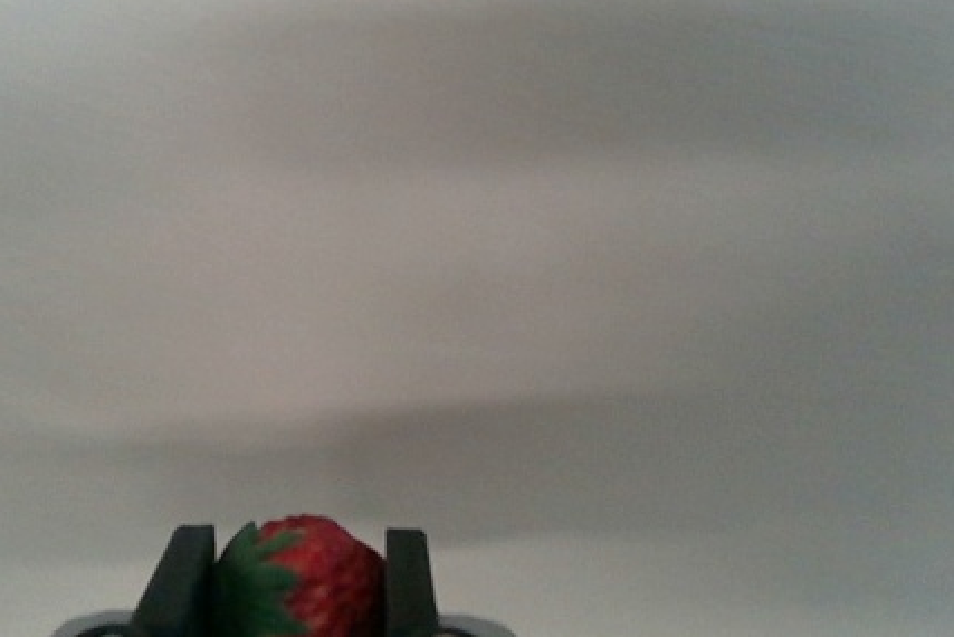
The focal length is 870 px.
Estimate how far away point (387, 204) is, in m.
0.17
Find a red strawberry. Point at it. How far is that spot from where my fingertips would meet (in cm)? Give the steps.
Where the fingertips would meet: pixel (304, 579), depth ≈ 16.4 cm
Red strawberry: pixel (298, 635), depth ≈ 12.9 cm
Forward = object depth − fingertip depth = 12.9 − 16.4 = -3.5 cm
Right of the fingertips ≈ 0.1 cm
Down from the fingertips ≈ -0.4 cm
Distance = √(forward² + right² + down²) = √((-3.5)² + 0.1² + (-0.4)²) = 3.5 cm
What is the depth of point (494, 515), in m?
0.20
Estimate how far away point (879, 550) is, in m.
0.20
